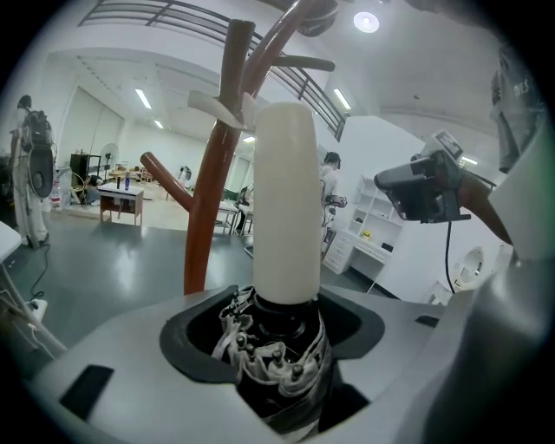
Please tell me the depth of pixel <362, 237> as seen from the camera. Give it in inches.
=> Pixel <362, 237> sits about 86.8 inches away.
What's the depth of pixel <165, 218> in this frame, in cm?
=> About 229.6 centimetres.
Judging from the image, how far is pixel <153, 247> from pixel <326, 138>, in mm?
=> 3689 millimetres
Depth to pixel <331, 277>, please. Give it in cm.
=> Depth: 193.7 centimetres.
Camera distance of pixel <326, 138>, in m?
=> The depth is 2.588 metres.
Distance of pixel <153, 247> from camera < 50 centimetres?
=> No.
